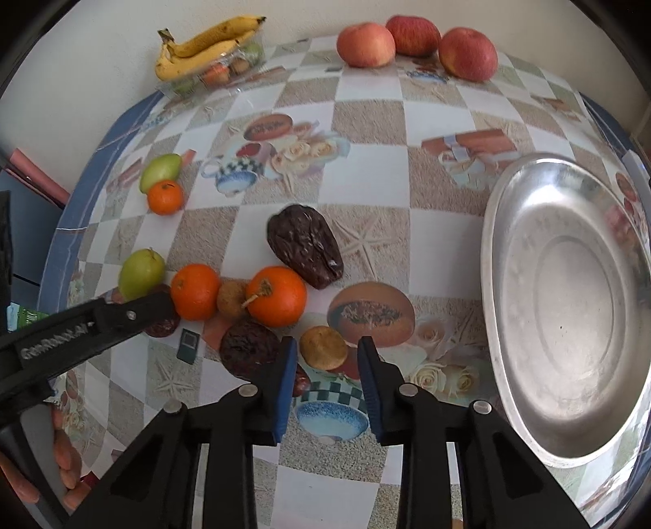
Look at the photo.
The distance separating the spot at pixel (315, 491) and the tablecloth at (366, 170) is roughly 0.226m.
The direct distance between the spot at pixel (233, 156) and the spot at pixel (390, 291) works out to 0.187m.
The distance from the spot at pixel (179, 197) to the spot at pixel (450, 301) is 0.232m.
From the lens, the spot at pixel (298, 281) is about 0.136m away.
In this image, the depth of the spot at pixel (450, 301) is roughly 0.137m.
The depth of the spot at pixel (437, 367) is 0.128m.
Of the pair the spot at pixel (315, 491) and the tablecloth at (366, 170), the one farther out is the tablecloth at (366, 170).
